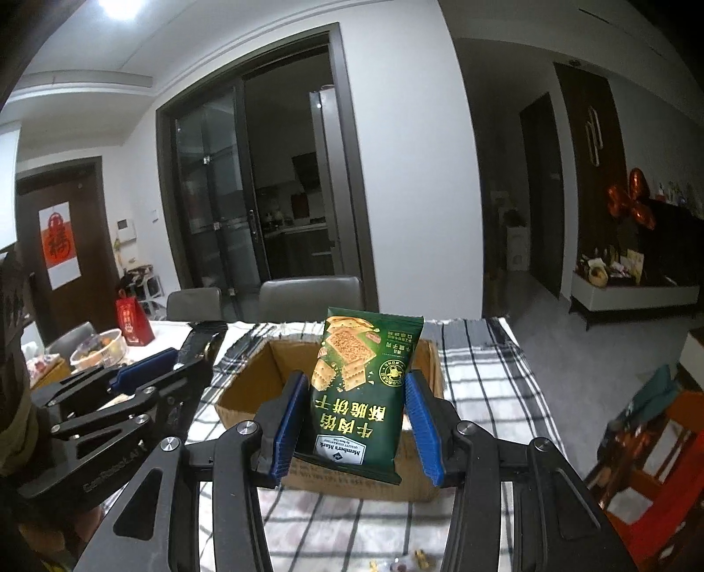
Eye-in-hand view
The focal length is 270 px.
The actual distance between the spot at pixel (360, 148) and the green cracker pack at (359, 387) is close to 1.38 meters.
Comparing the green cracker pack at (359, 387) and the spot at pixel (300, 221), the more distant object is the spot at pixel (300, 221).
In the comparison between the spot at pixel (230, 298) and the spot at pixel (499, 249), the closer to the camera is the spot at pixel (230, 298).
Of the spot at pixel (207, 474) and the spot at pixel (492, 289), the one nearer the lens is the spot at pixel (207, 474).
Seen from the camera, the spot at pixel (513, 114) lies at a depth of 2.35 meters.
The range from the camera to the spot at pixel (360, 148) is 1.22 meters.
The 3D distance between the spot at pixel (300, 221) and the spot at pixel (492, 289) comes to 2.76 meters.
